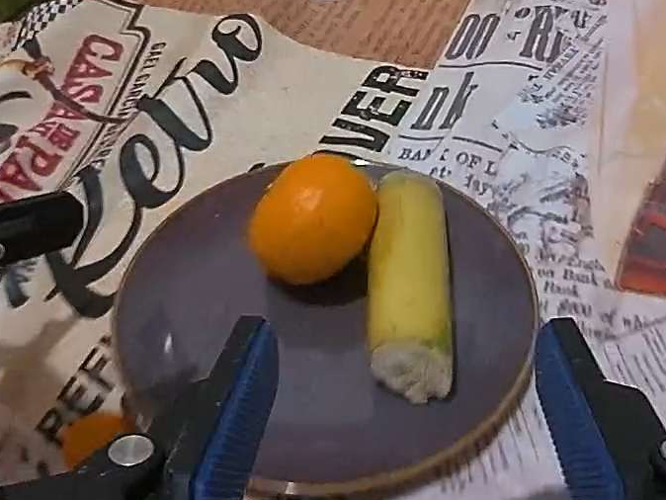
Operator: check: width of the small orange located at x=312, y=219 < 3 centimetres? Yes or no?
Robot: No
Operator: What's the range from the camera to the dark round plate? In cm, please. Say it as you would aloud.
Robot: Twenty-three centimetres
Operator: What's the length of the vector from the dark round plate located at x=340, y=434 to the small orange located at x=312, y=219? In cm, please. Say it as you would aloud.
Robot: Nine centimetres
